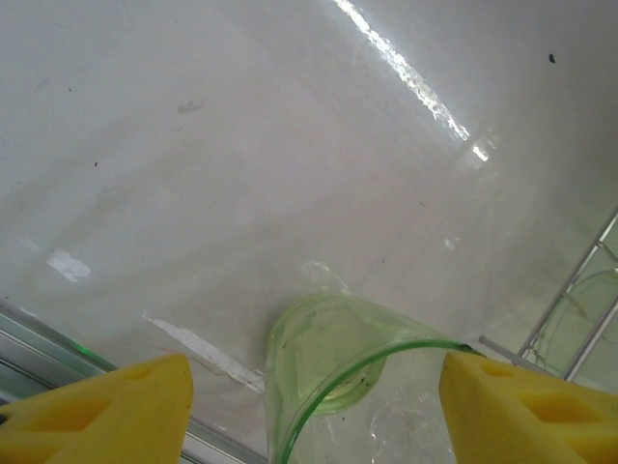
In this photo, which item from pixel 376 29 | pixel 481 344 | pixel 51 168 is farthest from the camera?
pixel 481 344

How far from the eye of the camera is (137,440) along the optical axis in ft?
0.222

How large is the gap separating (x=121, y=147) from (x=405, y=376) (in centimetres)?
16.3

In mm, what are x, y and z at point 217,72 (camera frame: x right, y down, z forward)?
(-36, -61, 146)

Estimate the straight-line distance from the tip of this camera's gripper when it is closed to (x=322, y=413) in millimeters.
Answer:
98

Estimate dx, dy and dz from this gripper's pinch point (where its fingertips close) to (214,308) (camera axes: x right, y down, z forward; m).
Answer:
(-0.041, -0.003, 0.065)

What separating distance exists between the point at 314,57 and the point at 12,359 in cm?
16.6

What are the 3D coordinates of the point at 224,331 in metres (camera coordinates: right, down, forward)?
(-0.036, 0.042, 0.161)

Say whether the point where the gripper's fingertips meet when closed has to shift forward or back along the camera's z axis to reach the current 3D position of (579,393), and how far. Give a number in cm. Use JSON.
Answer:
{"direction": "back", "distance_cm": 2.5}

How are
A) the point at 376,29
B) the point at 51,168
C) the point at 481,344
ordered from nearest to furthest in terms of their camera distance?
the point at 51,168 < the point at 376,29 < the point at 481,344

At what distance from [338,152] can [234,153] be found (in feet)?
0.144

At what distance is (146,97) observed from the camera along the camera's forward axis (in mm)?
141

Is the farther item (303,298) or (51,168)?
(303,298)

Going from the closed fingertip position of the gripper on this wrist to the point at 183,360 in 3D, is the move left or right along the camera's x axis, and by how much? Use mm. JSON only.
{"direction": "left", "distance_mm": 31}

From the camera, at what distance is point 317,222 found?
16.5 cm

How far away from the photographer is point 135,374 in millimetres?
80

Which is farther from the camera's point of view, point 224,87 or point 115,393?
point 224,87

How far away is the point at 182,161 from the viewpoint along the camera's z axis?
0.148 metres

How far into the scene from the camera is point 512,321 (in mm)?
200

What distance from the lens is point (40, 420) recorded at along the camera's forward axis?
0.208ft

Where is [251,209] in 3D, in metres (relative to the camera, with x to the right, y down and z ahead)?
(-0.024, -0.009, 0.157)

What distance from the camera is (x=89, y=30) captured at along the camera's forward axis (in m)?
0.134

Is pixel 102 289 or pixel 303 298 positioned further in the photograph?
pixel 303 298

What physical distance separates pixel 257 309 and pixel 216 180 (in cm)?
5.7

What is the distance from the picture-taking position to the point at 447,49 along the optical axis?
169 millimetres

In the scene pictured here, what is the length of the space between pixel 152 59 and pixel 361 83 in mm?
84
